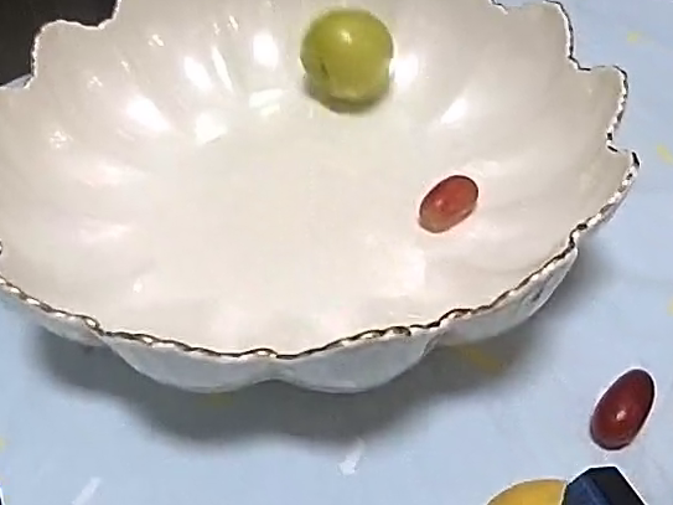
[request] In the picture, would the green fruit located at (347, 56) be moved right or left to get to the red grape located at (448, 204)?
[reply] Right.
[request] From the white scalloped bowl located at (68, 217), in which camera directions and by how much does the green fruit located at (347, 56) lie? Left/right, up/down, forward/back please. Report lengths in centimeters.
[reply] Right: 13 centimetres, then up: 8 centimetres, then forward: 4 centimetres.
[request] With the gripper camera view in mind, would the green fruit located at (347, 56) be wider than 2 centimetres? Return a boolean.
[reply] True
[request] Ignoring left and right, is the green fruit located at (347, 56) up or down from the red grape located at (448, 204) in the picture?
[reply] Up.
